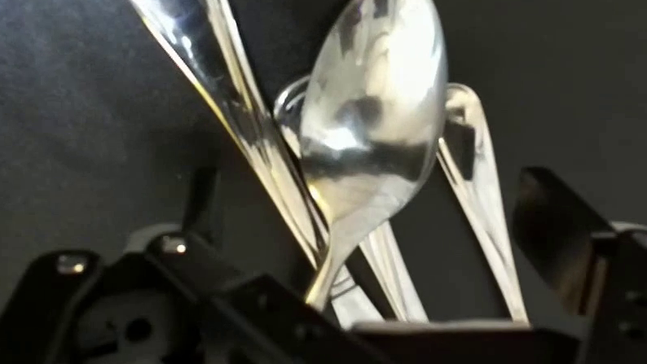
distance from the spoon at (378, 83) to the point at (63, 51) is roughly 0.08m
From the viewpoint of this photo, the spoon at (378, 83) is 0.15m away.
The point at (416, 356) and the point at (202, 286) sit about 0.04m from each other.
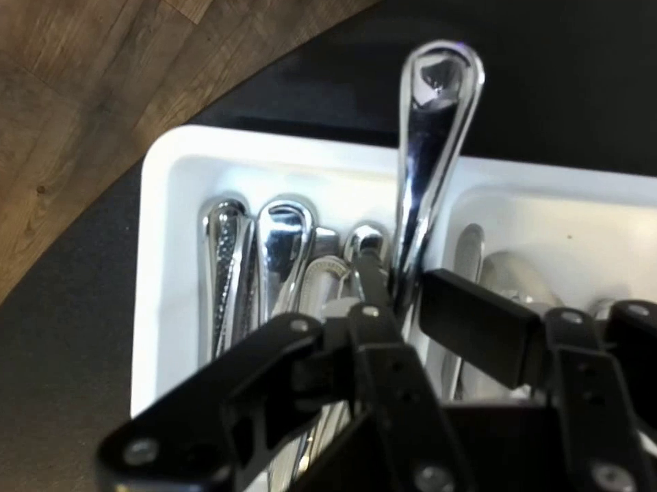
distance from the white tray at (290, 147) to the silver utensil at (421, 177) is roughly 0.06m
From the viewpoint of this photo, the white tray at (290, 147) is 0.18m away.
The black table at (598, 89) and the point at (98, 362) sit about 0.24m from each other.
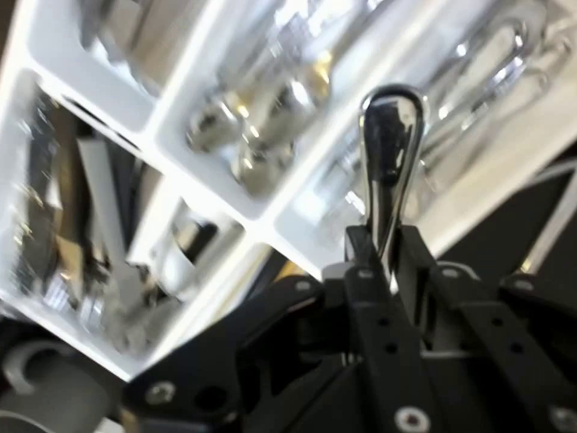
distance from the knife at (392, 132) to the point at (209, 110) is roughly 0.17m
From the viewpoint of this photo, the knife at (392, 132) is 0.15m away.
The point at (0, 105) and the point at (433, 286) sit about 0.31m from each other.
